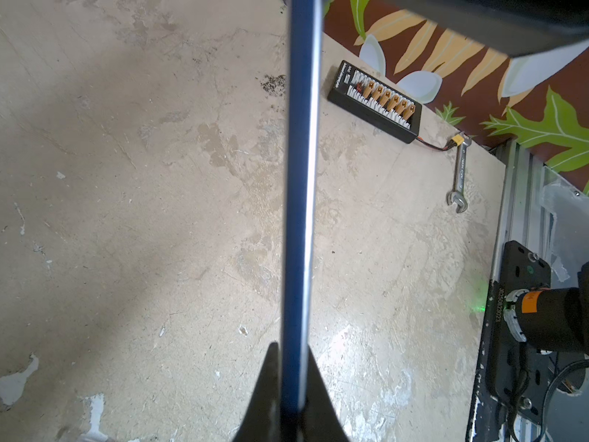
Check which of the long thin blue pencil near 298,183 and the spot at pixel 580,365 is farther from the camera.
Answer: The more distant is the spot at pixel 580,365.
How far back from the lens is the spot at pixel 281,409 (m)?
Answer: The depth is 0.07 m.
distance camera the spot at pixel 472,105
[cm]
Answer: The spot at pixel 472,105 sits about 45 cm away.
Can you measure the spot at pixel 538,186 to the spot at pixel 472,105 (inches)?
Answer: approx 7 in
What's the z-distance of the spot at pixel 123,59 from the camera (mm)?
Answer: It's about 293 mm away.
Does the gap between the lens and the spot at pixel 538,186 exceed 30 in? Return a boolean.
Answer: False
